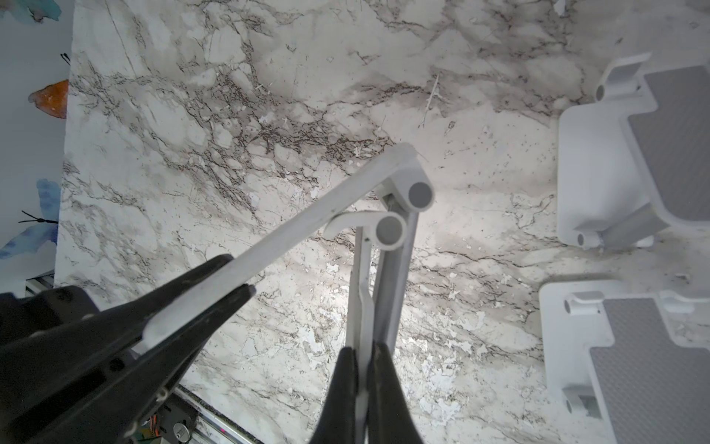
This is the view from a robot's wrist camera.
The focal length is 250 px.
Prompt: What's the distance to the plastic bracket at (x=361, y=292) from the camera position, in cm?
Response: 9 cm

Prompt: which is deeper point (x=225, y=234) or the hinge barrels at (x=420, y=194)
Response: point (x=225, y=234)

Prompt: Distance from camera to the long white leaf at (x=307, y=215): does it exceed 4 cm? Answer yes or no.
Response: yes

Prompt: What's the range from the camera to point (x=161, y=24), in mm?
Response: 318 mm

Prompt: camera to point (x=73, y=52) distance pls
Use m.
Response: 0.36 m

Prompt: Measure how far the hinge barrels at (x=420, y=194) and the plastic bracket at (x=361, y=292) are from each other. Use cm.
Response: 4 cm

